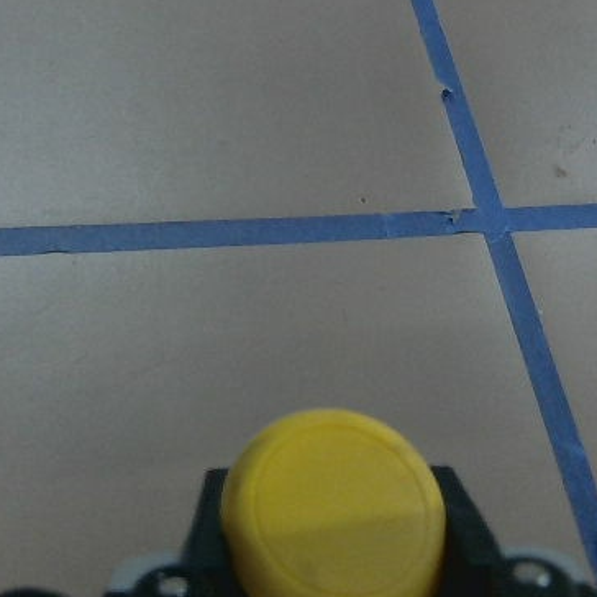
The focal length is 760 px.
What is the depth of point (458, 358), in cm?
24.3
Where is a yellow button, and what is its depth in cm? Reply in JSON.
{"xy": [332, 504], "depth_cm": 14.2}
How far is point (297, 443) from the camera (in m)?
0.16
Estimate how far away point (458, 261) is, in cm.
26.1
